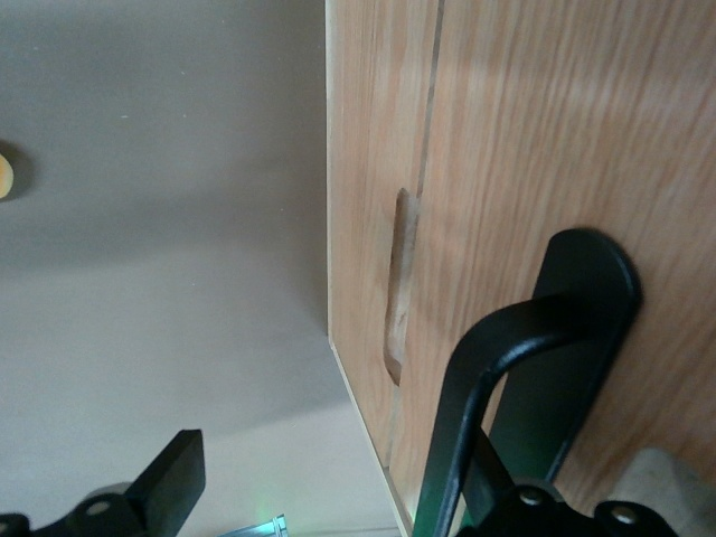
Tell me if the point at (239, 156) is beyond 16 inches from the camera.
no
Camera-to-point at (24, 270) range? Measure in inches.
12.6 inches
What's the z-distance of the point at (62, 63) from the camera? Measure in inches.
10.3 inches
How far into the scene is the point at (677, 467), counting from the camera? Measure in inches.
3.7 inches
